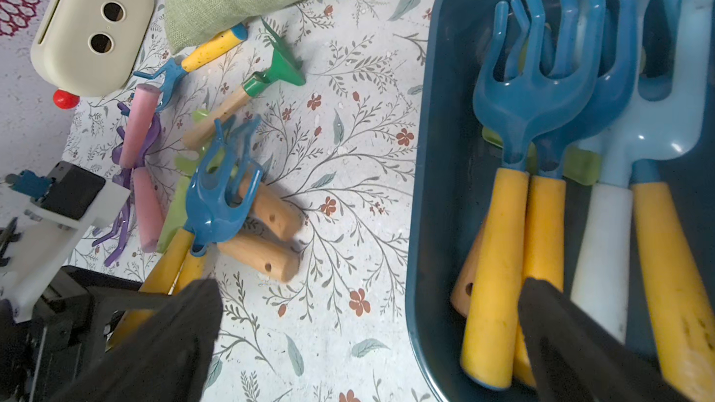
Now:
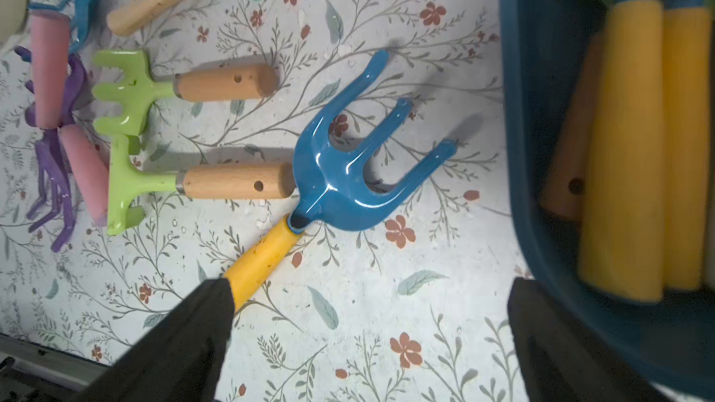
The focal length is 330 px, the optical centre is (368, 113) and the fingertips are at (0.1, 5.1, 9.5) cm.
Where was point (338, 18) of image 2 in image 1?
[341, 126]
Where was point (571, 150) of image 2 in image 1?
[473, 261]
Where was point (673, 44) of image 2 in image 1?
[534, 203]
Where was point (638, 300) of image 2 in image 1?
[489, 386]
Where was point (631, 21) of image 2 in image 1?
[503, 183]
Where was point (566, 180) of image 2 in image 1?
[465, 283]
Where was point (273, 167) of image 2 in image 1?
[282, 253]
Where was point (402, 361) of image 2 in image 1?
out of view
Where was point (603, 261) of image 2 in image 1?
[470, 351]
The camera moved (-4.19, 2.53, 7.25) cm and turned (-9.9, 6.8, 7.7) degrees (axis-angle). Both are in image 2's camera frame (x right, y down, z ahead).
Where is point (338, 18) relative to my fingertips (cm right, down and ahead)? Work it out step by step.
Match in image 1: (341, 126)
Lens distortion: small, but non-square pixels can throw off triangulation
Depth: about 22.4 cm
Right of the camera: about -2.0 cm
Down from the camera: about -6.0 cm
From the fingertips = (right, down, depth) - fingertips = (-2.0, -6.0, 22.4) - (0.1, 5.1, 9.5) = (-2.1, -11.1, 12.9) cm
Would the fingertips close on that exact spot? no
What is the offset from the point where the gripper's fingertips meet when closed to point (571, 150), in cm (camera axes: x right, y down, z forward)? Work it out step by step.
Match in image 1: (473, 261)
Lens distortion: small
With the camera's turn undone = (473, 261) rotated by (9.9, -6.8, -7.7) degrees = (440, 182)
Shift in x = 440 - 571 = -131 px
Pixels from centre = 440 - 368 = 72 px
Depth = (focal length * move right - pixels from centre * move ahead) / shift = (330 * (-4.19) - 72 * 7.25) / (-131) = (-1382.7 - 522) / (-131) = -1904.7 / (-131) = 14.5 cm
Right of the camera = (x - centre x) * depth / focal length = (571 - 368) * 14.5 / 330 = 8.9 cm
Down from the camera = (y - centre y) * depth / focal length = (150 - 113) * 14.5 / 330 = 1.6 cm
From the fingertips = (right, down, depth) - fingertips = (8.9, 1.6, 14.5) - (0.1, 5.1, 9.5) = (8.8, -3.5, 5.0) cm
Would the fingertips close on that exact spot? no
